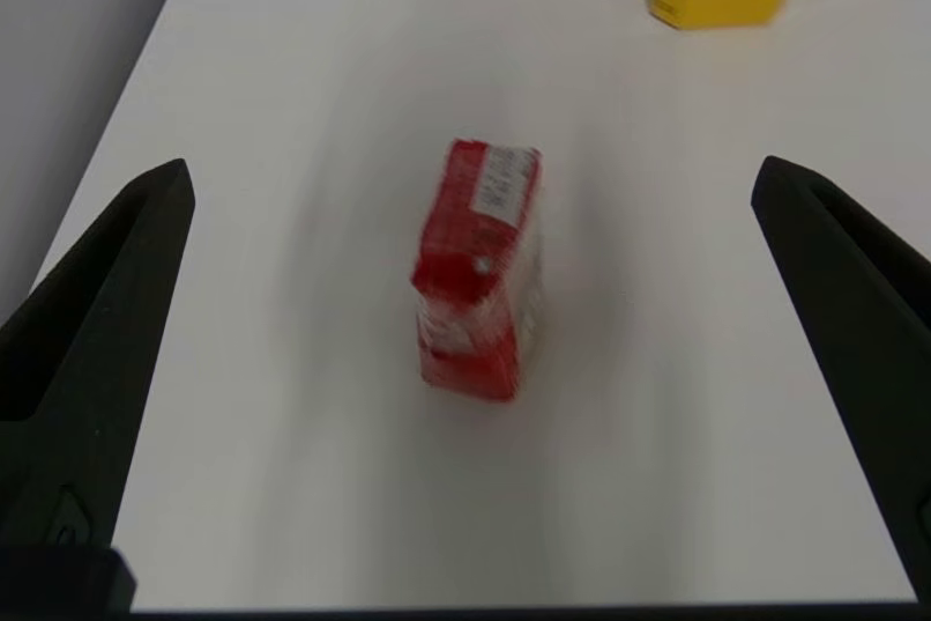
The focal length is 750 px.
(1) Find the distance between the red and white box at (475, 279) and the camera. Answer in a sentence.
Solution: That's 19.3 centimetres.
